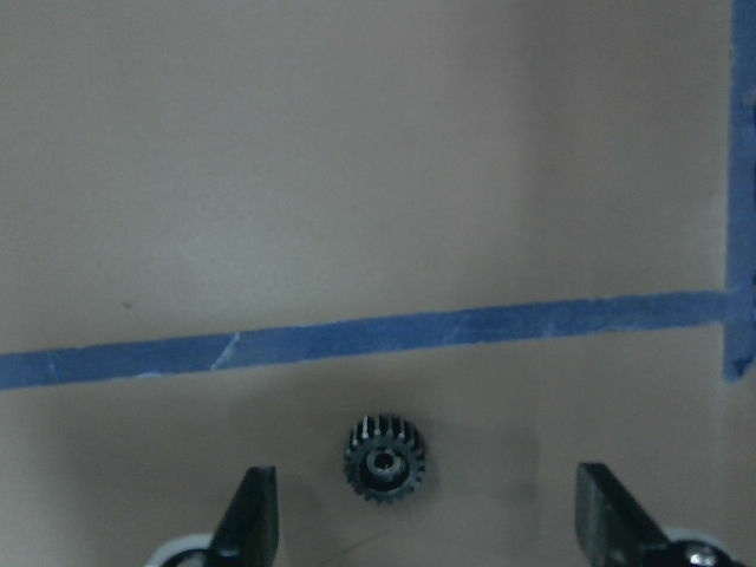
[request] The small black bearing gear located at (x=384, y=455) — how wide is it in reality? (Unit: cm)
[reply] 2.2
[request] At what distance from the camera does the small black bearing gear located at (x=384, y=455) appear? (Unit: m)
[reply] 0.149
